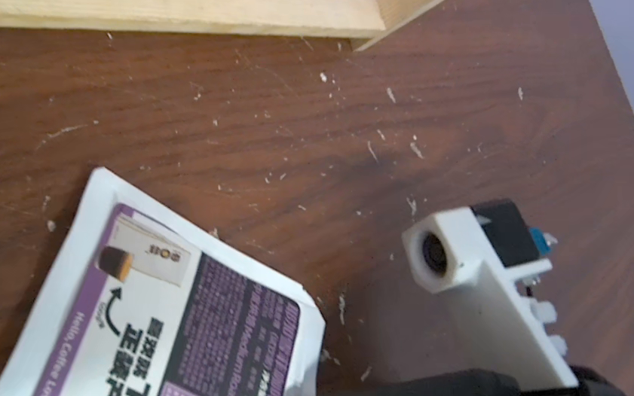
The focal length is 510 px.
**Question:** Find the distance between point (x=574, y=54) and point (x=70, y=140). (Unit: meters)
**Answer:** 0.502 m

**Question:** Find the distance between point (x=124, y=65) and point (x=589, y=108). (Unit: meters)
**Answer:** 0.468 m

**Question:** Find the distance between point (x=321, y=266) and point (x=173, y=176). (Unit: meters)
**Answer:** 0.089 m

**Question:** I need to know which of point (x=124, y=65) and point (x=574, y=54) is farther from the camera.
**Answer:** point (x=574, y=54)

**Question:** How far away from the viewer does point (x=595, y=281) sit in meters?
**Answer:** 0.467 m

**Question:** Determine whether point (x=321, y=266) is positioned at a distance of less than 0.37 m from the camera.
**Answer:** yes

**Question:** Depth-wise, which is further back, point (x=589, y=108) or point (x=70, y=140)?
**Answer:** point (x=589, y=108)

